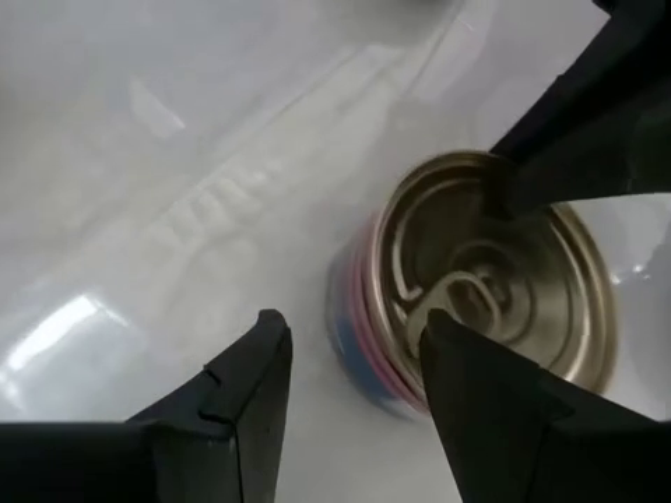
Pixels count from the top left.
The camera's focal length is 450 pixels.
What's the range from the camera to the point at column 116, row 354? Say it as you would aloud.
Thirteen centimetres
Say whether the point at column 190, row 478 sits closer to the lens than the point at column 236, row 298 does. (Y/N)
Y
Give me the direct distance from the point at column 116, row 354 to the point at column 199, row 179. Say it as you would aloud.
Six centimetres
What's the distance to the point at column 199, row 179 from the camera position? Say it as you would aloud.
Fifteen centimetres
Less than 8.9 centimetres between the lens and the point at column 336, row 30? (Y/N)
N
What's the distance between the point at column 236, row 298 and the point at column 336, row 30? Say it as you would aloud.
Thirteen centimetres
